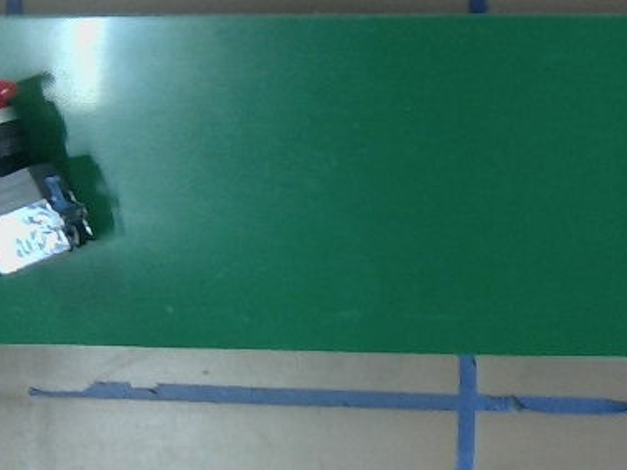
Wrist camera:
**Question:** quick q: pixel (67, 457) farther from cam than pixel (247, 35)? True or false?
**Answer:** true

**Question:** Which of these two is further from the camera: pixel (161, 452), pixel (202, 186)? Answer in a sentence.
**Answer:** Pixel (161, 452) sits farther back.

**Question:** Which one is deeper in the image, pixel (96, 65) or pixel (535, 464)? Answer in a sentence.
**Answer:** My answer is pixel (535, 464).

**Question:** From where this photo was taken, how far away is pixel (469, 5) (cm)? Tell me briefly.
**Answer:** Estimated at 38.9 cm.

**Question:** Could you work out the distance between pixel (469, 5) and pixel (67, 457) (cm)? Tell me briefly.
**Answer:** 33.6 cm or so.

